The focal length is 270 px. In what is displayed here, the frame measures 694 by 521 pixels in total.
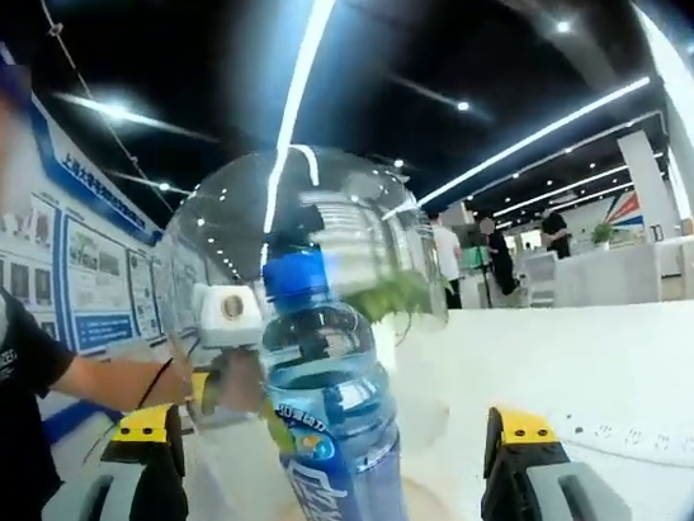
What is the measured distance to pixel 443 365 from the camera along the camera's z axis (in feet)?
1.75

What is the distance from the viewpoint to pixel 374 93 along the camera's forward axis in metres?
2.38

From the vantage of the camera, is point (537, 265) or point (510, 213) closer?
point (537, 265)

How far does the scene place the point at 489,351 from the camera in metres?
0.54

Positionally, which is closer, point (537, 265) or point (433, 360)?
point (433, 360)

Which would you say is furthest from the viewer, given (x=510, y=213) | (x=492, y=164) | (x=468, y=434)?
(x=510, y=213)

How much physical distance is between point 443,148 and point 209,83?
300.0 cm

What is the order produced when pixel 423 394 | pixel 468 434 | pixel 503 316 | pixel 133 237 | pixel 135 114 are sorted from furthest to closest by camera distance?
pixel 133 237, pixel 135 114, pixel 503 316, pixel 423 394, pixel 468 434

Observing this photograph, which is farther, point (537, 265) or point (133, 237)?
point (133, 237)

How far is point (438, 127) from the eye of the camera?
9.708 ft

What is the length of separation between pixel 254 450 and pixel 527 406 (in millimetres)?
388

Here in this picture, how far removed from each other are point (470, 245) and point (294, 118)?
9.156ft

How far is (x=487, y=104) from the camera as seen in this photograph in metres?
2.47

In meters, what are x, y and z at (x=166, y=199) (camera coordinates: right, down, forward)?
(-2.676, -0.975, 3.327)

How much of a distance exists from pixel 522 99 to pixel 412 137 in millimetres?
1557

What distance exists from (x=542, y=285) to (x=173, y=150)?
416.9 cm

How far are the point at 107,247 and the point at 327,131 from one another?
8.965 feet

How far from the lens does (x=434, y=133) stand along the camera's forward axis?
10.102 ft

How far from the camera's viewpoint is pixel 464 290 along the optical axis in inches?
144.30

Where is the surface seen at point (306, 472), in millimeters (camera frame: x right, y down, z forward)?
(-18, 100, 98)

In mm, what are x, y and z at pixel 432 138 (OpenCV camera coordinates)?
(1122, -1617, 3181)

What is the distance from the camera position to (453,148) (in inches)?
133.27

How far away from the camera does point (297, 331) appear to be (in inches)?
4.55
